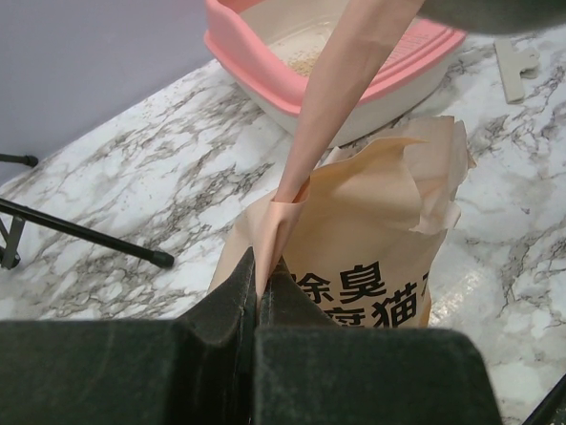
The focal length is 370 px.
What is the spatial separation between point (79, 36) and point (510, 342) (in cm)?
70.1

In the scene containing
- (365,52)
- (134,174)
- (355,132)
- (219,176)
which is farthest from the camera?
(134,174)

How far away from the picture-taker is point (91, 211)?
533mm

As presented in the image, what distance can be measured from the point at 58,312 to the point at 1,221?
0.216 meters

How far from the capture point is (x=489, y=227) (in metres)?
0.387

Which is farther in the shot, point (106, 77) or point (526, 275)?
point (106, 77)

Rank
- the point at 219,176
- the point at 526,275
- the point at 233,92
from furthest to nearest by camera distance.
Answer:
the point at 233,92
the point at 219,176
the point at 526,275

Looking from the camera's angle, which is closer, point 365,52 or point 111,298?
point 365,52

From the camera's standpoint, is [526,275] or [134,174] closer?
[526,275]

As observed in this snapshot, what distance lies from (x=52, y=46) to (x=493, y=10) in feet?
2.097

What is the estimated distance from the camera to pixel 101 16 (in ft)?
1.924

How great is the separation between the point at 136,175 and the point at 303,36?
39.3 cm

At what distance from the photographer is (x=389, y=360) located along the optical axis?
3.2 centimetres

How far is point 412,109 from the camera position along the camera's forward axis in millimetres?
516

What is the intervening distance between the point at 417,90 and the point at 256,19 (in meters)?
0.342

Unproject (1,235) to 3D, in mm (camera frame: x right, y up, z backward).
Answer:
(-415, -34, -543)

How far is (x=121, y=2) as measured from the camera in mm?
591

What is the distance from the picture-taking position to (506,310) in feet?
1.100

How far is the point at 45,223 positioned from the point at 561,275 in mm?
506

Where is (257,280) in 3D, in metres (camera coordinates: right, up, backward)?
(-0.007, -0.019, -0.106)

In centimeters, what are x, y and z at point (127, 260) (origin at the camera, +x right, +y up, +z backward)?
(-19.4, -5.9, -46.4)

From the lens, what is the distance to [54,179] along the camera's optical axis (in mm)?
598

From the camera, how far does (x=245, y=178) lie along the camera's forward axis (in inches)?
19.95
